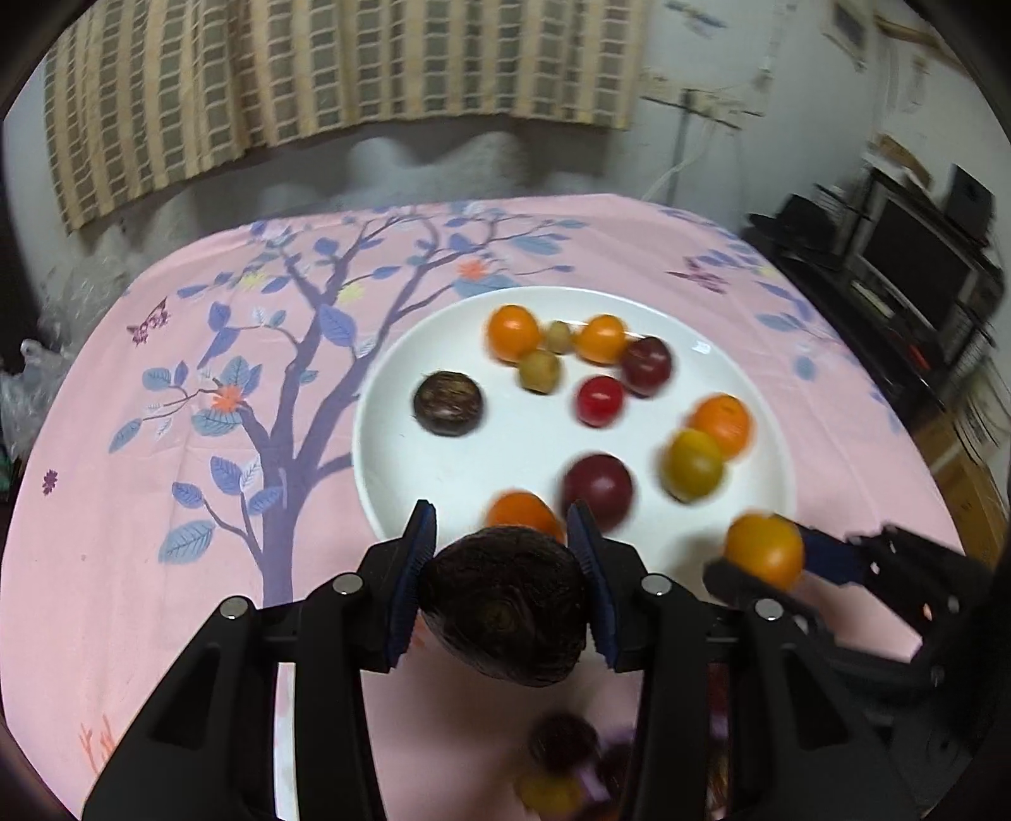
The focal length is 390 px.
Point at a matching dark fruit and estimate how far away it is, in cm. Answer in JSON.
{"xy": [448, 402], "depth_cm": 21.5}
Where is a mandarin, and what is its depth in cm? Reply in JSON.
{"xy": [524, 512], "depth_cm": 15.0}
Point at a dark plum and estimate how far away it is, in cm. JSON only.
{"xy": [598, 489], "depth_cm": 16.8}
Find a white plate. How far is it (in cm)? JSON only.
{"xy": [524, 430], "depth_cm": 23.4}
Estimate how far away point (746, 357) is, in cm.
29.8
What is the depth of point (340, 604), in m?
0.068
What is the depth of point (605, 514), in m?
0.169
